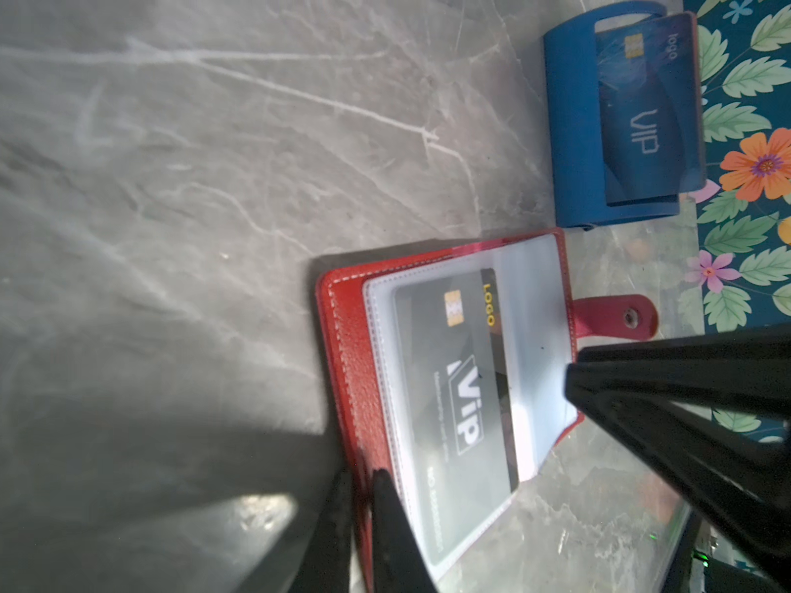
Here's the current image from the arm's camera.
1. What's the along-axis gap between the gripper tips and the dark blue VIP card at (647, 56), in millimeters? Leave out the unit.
148
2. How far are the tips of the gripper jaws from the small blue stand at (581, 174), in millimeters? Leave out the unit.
194
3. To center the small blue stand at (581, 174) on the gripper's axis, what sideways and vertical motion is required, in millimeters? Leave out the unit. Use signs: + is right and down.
(+125, -63)
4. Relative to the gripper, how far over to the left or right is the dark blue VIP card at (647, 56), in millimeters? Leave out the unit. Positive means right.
+154
